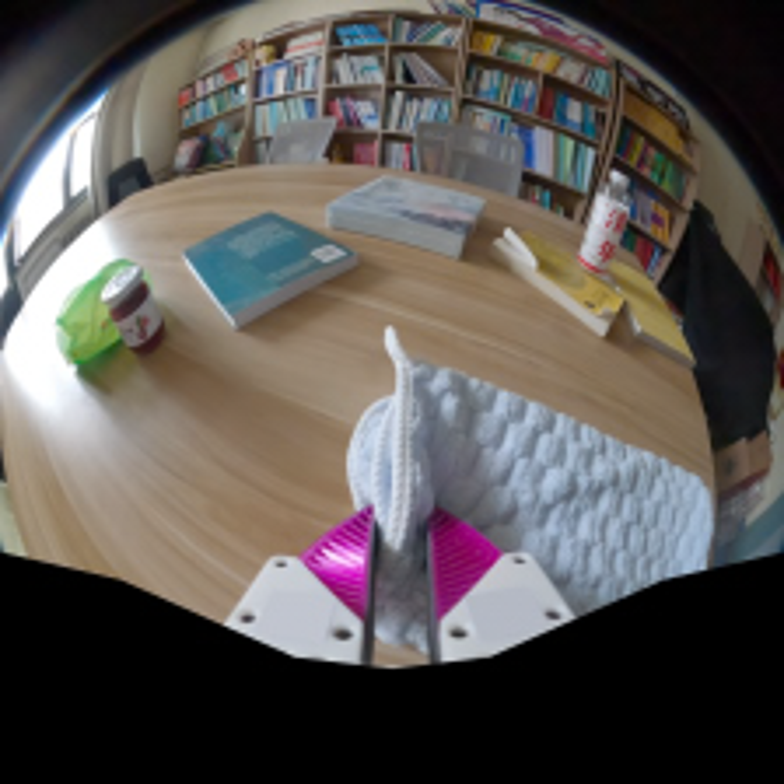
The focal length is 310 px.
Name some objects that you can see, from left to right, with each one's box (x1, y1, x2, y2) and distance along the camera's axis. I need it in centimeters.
- teal book: [182, 214, 357, 329]; 33.2 cm
- thick grey book: [326, 175, 486, 259]; 38.3 cm
- grey chair: [416, 122, 525, 196]; 91.9 cm
- wooden bookshelf: [462, 18, 616, 220]; 125.3 cm
- open yellow book: [494, 231, 623, 336]; 36.6 cm
- white plastic bottle: [578, 172, 630, 276]; 30.8 cm

